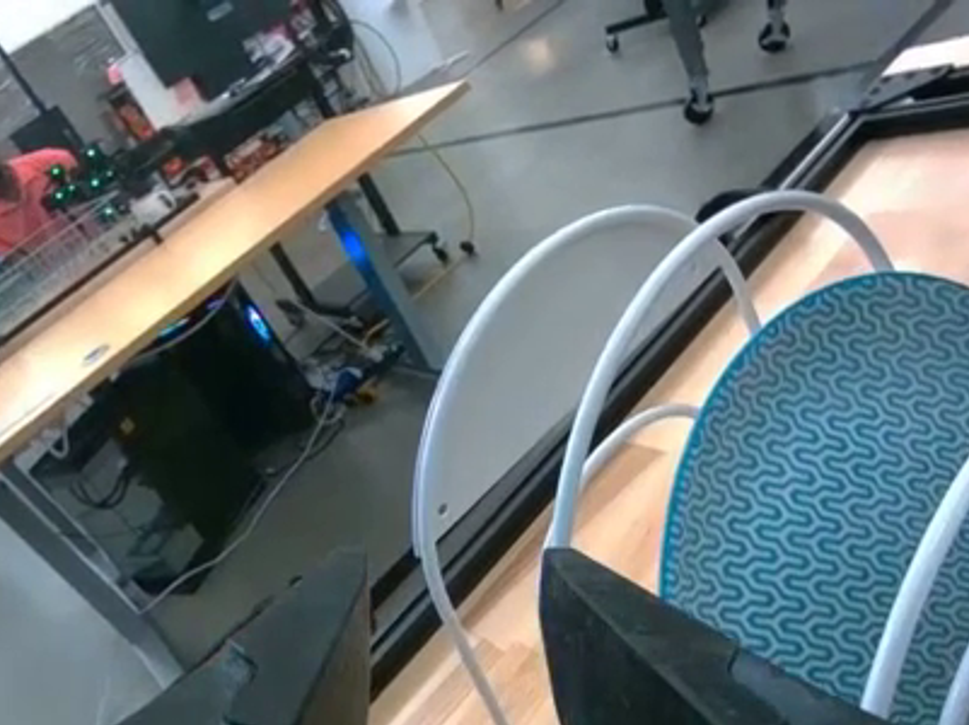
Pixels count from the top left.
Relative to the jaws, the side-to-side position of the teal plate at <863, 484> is twelve centimetres to the right.
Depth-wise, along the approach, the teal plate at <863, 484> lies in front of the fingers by nine centimetres.
